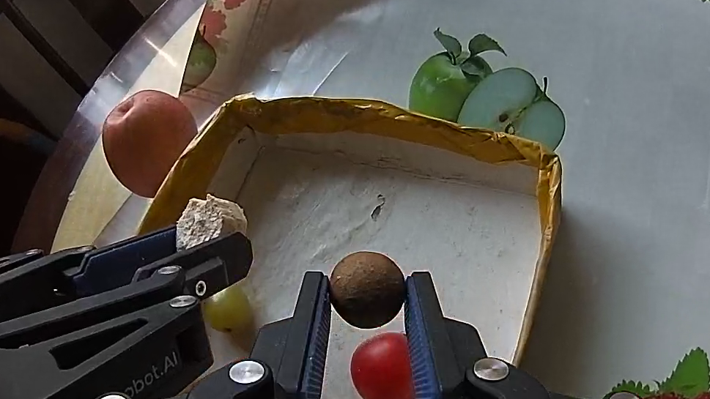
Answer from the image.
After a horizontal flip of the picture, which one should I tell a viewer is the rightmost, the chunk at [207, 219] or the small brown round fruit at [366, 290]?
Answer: the chunk
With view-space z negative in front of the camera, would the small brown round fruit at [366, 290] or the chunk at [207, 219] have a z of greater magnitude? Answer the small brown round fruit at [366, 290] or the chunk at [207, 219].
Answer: the chunk
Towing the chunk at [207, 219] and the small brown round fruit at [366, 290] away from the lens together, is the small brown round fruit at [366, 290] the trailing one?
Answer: yes
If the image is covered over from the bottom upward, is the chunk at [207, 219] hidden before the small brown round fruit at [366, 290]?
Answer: no
